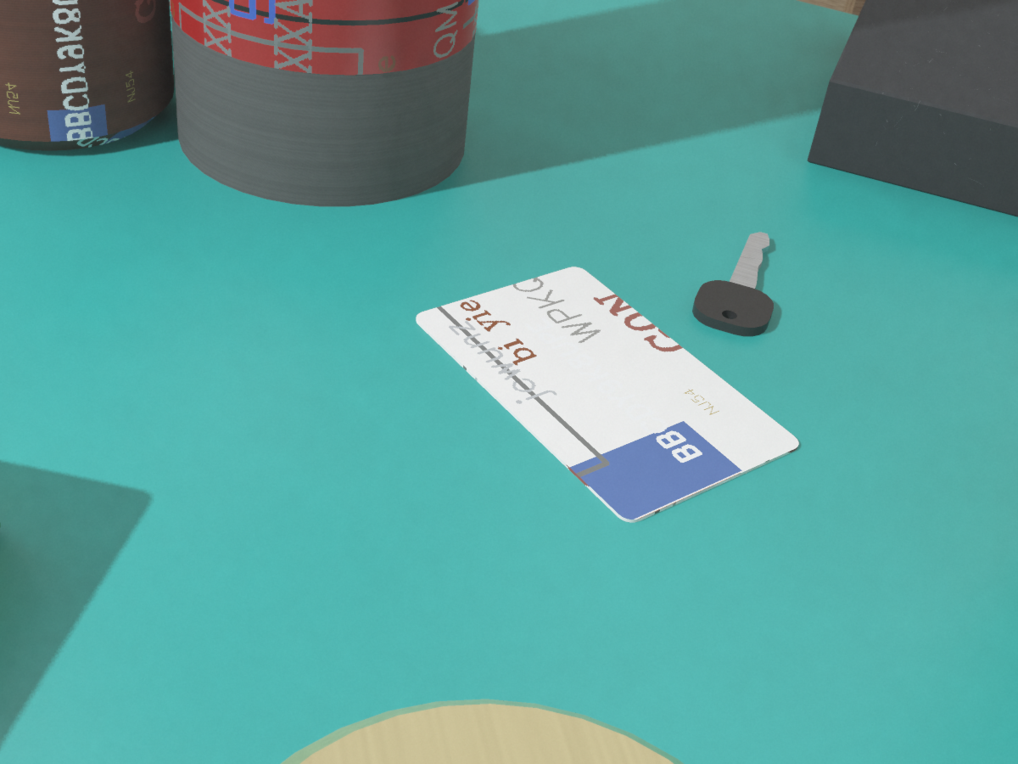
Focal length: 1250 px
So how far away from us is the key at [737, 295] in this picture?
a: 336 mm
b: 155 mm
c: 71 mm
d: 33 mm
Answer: a
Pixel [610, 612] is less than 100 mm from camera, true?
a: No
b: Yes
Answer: a
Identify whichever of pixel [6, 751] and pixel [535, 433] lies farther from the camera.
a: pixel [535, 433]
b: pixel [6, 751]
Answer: a
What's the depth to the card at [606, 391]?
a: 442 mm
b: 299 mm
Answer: b
